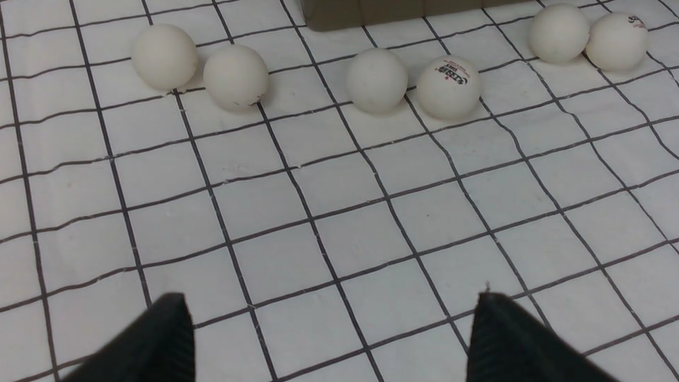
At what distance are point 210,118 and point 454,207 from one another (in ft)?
0.532

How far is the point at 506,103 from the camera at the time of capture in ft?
1.436

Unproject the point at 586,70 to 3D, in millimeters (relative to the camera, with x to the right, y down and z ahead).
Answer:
(179, -88, 466)

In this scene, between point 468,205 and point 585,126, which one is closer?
point 468,205

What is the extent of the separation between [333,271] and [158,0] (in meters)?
0.251

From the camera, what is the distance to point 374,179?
38.7 cm

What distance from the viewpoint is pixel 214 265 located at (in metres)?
0.341

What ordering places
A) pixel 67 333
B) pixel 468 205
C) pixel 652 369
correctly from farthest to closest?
pixel 468 205
pixel 652 369
pixel 67 333

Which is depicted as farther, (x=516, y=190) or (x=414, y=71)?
(x=414, y=71)

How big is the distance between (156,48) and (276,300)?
0.175 metres

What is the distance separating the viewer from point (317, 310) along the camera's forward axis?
333 mm

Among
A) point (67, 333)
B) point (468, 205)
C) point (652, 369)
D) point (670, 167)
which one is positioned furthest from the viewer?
point (670, 167)

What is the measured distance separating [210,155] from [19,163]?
109mm

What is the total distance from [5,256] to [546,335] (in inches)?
12.23

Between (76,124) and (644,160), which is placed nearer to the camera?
(76,124)

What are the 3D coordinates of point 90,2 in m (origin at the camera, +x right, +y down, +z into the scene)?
(-0.178, -0.135, 0.448)

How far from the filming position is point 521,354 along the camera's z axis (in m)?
0.094

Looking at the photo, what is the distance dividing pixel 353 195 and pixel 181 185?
10.2cm

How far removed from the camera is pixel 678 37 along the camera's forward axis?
49.9 cm

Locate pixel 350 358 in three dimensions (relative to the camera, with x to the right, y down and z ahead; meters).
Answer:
(0.005, 0.084, 0.321)

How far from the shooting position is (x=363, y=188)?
1.254 feet

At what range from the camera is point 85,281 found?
32.7 cm

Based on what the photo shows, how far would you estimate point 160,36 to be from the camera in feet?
1.275
